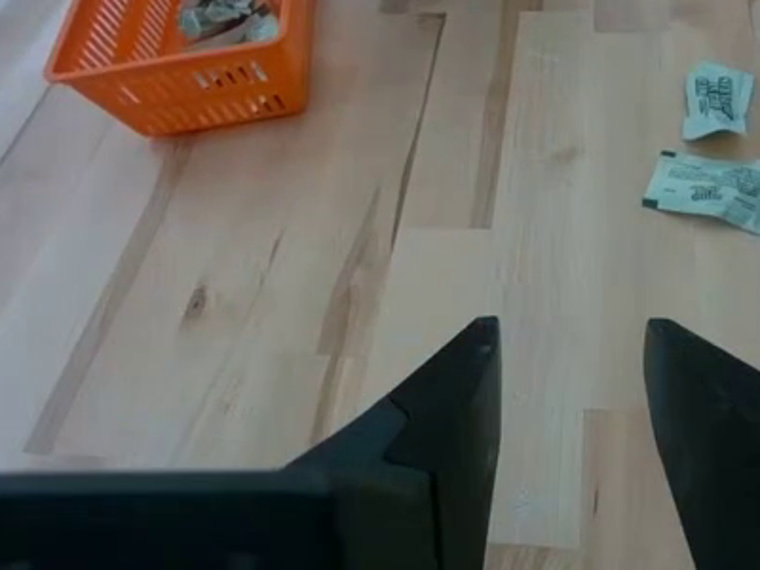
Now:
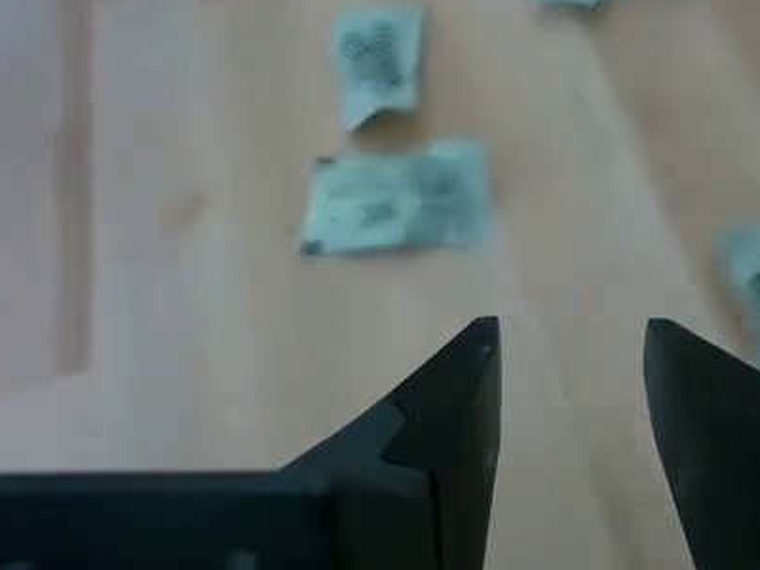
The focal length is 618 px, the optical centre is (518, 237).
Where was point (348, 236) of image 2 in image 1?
[678, 203]
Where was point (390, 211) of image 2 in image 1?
[713, 195]
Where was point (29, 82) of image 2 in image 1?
[473, 51]
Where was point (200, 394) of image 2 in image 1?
[562, 267]
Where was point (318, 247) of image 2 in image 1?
[654, 204]
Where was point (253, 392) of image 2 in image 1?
[597, 276]
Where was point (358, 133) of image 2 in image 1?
[695, 142]
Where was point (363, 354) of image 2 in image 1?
[675, 277]
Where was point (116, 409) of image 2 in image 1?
[506, 259]
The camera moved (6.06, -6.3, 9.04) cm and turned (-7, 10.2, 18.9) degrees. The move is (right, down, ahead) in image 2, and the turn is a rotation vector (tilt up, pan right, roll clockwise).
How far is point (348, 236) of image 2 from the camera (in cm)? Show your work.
Same point in image 1: (678, 203)
Lens distortion: small
Corrected for the turn = (678, 203) rotated by (7, -10.2, -18.9) degrees = (537, 97)
Disparity in x = 537 − 348 = 189 px
Pixels from centre = 537 − 518 = 19 px
Depth = (focal length × move right − pixels from centre × move ahead) ÷ disparity = (618 × 6.06 − 19 × 9.04) ÷ 189 = (3745.08 − 171.76) ÷ 189 = 3573.32 ÷ 189 = 18.9 cm
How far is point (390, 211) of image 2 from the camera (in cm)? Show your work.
Same point in image 1: (713, 195)
Lens distortion: small
Corrected for the turn = (713, 195) rotated by (7, -10.2, -18.9) degrees = (566, 80)
Disparity in x = 566 − 390 = 176 px
Pixels from centre = 566 − 518 = 48 px
Depth = (focal length × move right − pixels from centre × move ahead) ÷ disparity = (618 × 6.06 − 48 × 9.04) ÷ 176 = (3745.08 − 433.92) ÷ 176 = 3311.16 ÷ 176 = 18.8 cm
